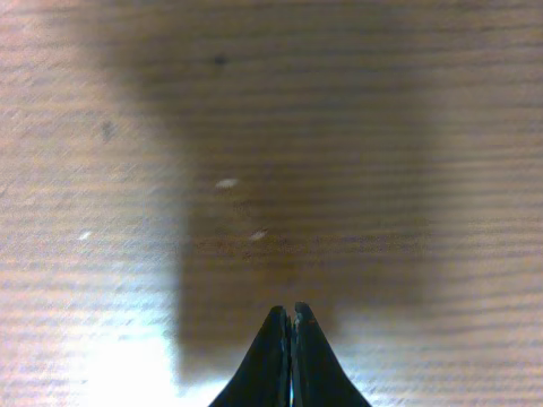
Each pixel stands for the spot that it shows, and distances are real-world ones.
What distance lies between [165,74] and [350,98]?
0.054m

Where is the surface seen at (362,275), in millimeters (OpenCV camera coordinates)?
(27, 21, 108)

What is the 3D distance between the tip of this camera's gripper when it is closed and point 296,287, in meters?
0.017

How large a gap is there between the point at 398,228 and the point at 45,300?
0.348 ft

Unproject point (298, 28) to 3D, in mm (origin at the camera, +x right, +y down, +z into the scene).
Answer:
(8, -51, 107)

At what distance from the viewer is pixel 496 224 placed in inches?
4.20

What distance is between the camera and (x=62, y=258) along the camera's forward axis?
109mm

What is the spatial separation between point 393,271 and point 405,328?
1.7 centimetres

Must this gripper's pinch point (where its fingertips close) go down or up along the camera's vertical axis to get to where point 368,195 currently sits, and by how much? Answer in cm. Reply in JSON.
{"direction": "up", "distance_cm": 3.7}

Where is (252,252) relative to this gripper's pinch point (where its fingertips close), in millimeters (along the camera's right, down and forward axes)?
(-8, -20, 13)

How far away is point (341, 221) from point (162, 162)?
0.055 m

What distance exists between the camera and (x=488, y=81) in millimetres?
106

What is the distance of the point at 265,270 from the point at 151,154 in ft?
0.157

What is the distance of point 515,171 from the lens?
10.6 cm

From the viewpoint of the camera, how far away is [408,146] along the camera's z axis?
0.107 m

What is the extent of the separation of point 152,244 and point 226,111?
45 mm

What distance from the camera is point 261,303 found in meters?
0.108

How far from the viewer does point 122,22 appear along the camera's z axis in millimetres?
108

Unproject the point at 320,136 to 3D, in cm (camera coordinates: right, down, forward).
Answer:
(1.5, -2.0, 10.7)

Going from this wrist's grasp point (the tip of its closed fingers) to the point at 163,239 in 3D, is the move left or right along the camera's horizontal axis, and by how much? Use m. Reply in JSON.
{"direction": "left", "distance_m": 0.035}

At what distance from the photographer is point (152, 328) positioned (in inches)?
4.30

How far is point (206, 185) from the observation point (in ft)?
0.355
